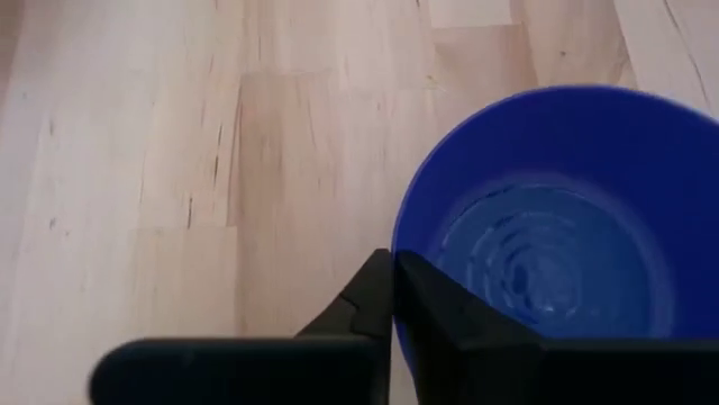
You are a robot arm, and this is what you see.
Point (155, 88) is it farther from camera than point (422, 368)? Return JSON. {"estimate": true}
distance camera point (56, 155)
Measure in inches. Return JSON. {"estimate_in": 6.3}
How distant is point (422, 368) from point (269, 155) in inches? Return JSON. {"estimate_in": 4.5}
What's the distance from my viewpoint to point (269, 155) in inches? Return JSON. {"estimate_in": 6.3}
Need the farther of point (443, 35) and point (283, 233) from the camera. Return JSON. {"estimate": "point (443, 35)"}
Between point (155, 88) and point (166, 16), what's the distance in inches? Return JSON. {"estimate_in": 1.6}
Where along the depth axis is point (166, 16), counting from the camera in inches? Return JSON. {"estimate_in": 7.1}
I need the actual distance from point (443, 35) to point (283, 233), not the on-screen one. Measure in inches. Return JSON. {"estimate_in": 4.8}
